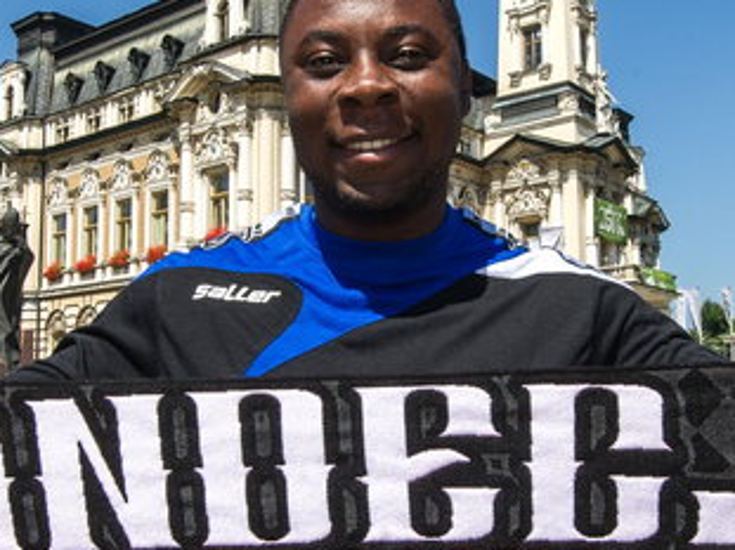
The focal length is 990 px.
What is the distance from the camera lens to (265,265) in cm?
186

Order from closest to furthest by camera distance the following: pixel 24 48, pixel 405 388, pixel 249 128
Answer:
pixel 405 388 < pixel 249 128 < pixel 24 48

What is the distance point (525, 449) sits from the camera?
170 centimetres

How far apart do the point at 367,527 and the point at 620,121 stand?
58131 mm

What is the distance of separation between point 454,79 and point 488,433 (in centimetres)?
64

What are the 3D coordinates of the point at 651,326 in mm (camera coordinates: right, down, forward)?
(532, 98, 1807)

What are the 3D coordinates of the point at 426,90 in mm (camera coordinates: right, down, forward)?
(106, -313, 1712)

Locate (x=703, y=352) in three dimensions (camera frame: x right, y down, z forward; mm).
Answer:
(629, 146, 1796)

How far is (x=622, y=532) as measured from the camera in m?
1.72

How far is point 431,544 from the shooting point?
169 centimetres

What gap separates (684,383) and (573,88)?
39286 mm

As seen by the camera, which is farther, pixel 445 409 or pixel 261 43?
pixel 261 43

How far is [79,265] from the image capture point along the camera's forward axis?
4145cm

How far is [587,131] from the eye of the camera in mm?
39793

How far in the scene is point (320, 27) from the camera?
5.69ft

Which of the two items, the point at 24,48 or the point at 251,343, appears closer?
the point at 251,343

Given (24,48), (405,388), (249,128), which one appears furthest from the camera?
(24,48)

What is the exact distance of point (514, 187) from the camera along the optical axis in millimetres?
40220

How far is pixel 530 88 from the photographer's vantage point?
41.1 m

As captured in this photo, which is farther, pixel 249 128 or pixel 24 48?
pixel 24 48

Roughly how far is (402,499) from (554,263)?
52 cm

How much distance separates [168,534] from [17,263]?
1136cm

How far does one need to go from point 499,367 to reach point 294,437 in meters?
0.38
